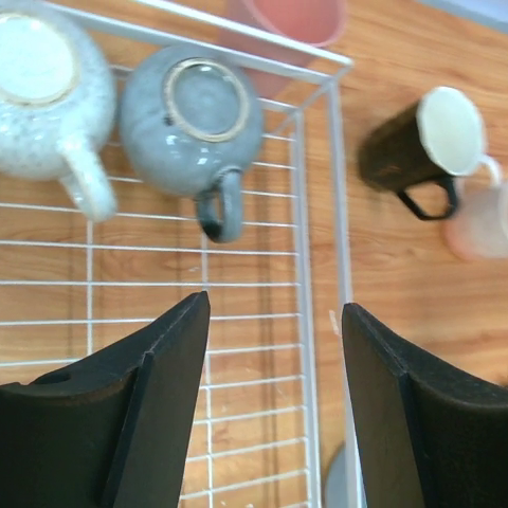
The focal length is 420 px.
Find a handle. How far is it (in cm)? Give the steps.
Position in the image: (87, 184)
Edge pixels: (64, 137), (103, 219)
Size in pixels = sqrt((103 - 64)^2 + (219 - 137)^2) = 91 px
Physical size ≈ 5.3 cm
Distance from the camera = focal length * physical size / size in pixels = 420 * 5.3 / 91 = 24.5 cm
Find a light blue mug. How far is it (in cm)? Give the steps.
Position in the image: (191, 113)
Edge pixels: (175, 194), (208, 49)
Size in pixels = sqrt((208 - 175)^2 + (194 - 49)^2) = 149 px
Physical size ≈ 9.4 cm
Distance from the camera = focal length * physical size / size in pixels = 420 * 9.4 / 149 = 26.5 cm
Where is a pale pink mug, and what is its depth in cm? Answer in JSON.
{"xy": [310, 21], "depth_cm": 32.8}
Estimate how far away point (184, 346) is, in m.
0.111
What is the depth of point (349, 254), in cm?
44.7
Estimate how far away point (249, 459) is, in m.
0.372
